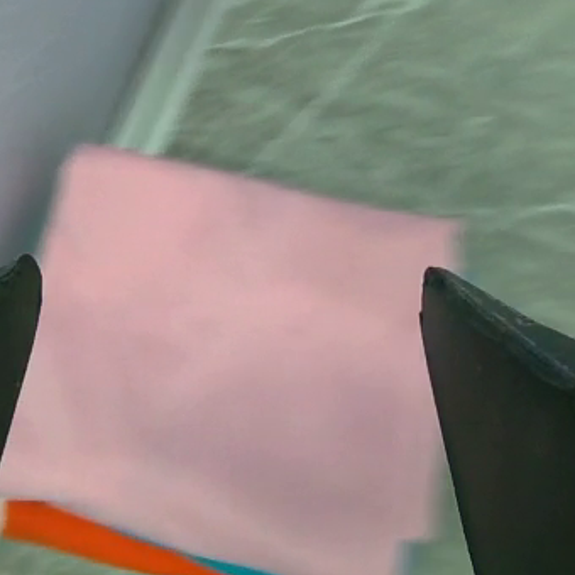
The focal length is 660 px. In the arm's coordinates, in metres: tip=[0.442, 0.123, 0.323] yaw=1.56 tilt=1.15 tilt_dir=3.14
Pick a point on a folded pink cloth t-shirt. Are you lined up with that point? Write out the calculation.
Folded pink cloth t-shirt: pixel (240, 350)
Going straight down, the gripper lands at: (249, 341)
Offset right in the picture ≈ -0.004 m
Offset up in the picture ≈ -0.005 m
Picture right, in the arm's axes = (cos(yaw), sin(yaw)) = (cos(1.56), sin(1.56)) = (0.011, 1.000)
Picture up, in the arm's axes = (-sin(yaw), cos(yaw)) = (-1.000, 0.011)
Move = offset right * picture right + offset up * picture up = -0.004 * (0.011, 1.000) + (-0.005) * (-1.000, 0.011) = (0.005, -0.004) m
Target = tip + move = (0.442, 0.123) + (0.005, -0.004) = (0.447, 0.119) m
Distance to move = sqrt(0.005^2 + (-0.004)^2) = 0.006 m
Lined up (within 0.02 m)? 0.006 < 0.02, so yes
